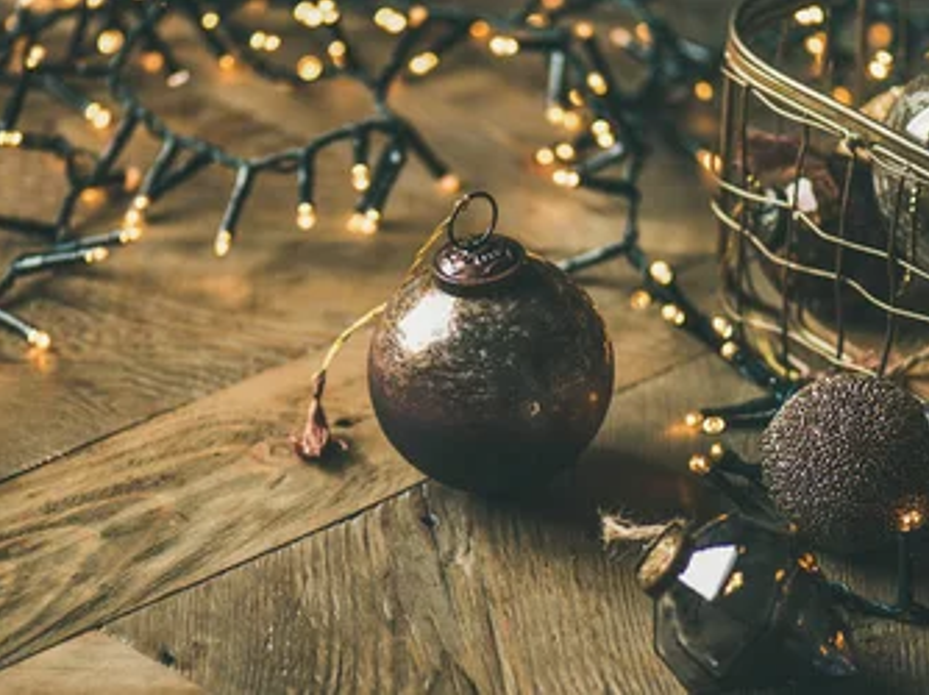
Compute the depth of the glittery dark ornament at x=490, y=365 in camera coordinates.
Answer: 976mm
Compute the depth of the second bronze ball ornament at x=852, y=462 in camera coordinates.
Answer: 972mm
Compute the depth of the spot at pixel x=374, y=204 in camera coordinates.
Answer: 1203mm
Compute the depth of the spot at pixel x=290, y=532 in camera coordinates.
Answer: 1028mm
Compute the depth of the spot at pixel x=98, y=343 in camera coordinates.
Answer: 1134mm
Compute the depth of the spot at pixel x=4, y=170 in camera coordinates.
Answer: 1246mm
